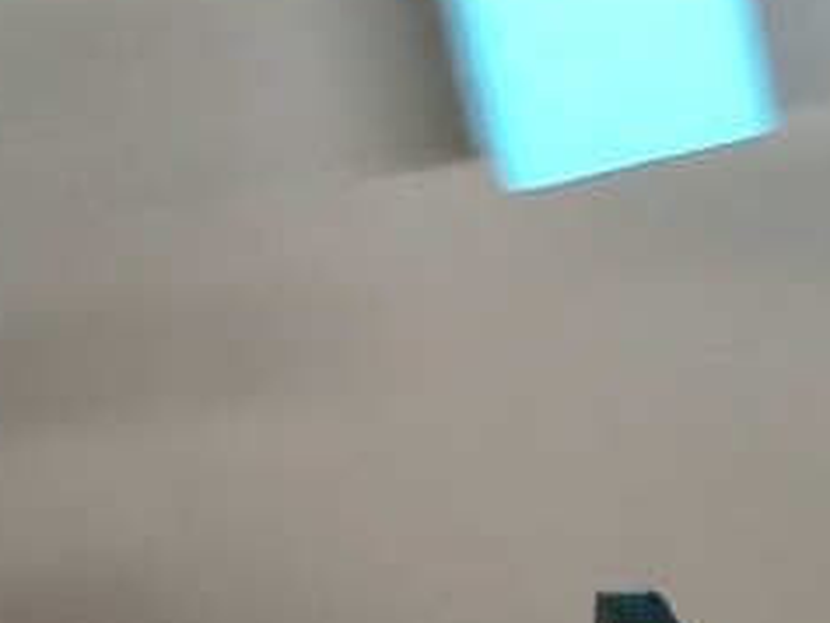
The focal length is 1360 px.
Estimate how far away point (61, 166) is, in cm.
36.6
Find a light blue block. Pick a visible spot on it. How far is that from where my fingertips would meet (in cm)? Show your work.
Where the fingertips would meet: pixel (202, 614), depth: about 16.4 cm
Light blue block: pixel (607, 43), depth: about 30.1 cm
Ahead = object depth - fingertip depth = 30.1 - 16.4 = 13.7 cm
Right of the fingertips: about 8.1 cm
Down from the fingertips: about -7.7 cm
Distance = sqrt(ahead^2 + right^2 + down^2) = sqrt(13.7^2 + 8.1^2 + (-7.7)^2) = 17.7 cm
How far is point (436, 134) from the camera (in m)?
0.366
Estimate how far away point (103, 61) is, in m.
0.362
